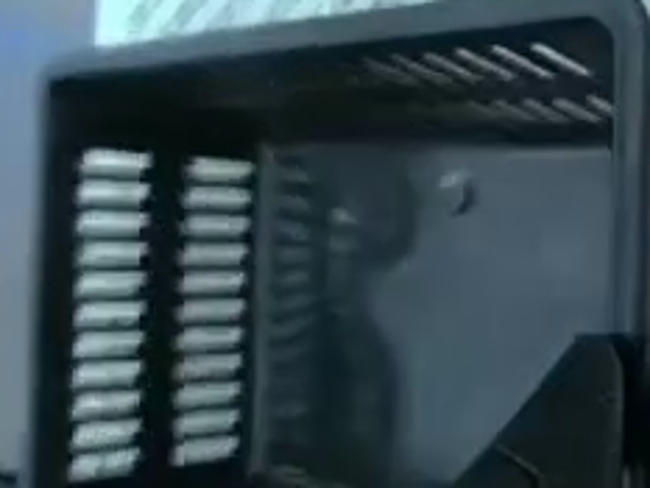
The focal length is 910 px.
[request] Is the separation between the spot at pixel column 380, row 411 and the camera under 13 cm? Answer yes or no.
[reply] no
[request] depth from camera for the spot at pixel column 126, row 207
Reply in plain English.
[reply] 21.6 cm or so.
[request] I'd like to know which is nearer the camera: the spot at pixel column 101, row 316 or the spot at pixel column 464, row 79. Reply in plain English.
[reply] The spot at pixel column 464, row 79 is nearer the lens.
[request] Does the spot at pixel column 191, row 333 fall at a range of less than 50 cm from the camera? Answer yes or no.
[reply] yes
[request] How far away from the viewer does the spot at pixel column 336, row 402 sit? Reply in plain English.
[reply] The camera is 21.5 cm from the spot at pixel column 336, row 402.
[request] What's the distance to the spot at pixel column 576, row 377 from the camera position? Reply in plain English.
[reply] The spot at pixel column 576, row 377 sits about 8.9 cm away.
